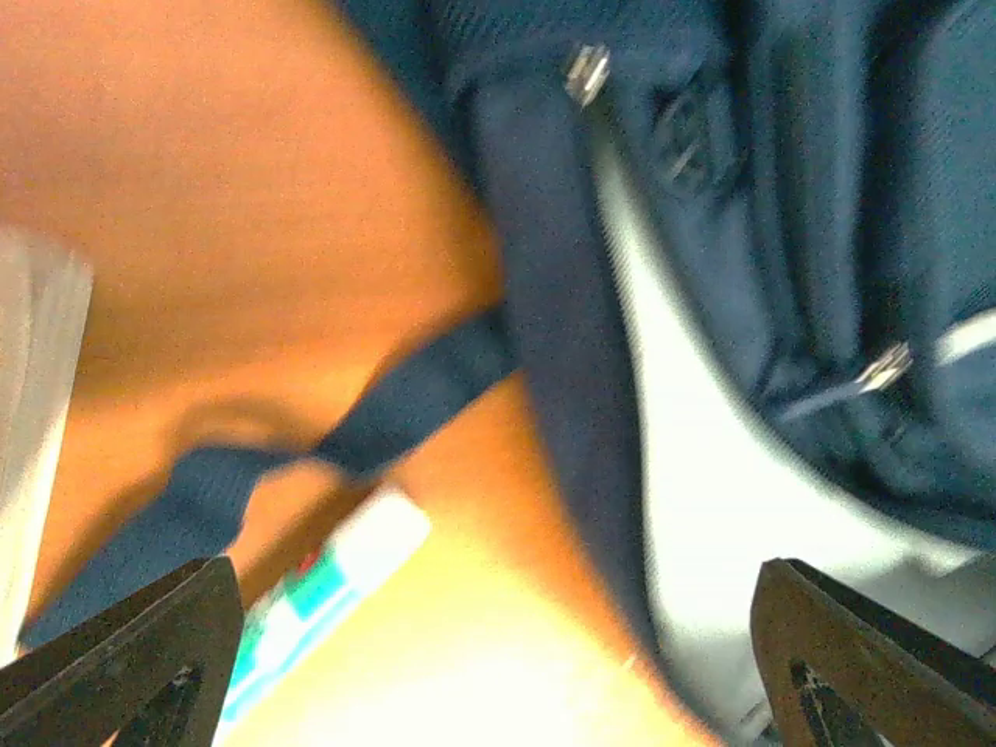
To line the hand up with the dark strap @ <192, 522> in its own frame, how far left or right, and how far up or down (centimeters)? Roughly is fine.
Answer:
left 8 cm, down 3 cm
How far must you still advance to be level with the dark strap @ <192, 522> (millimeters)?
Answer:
55 mm
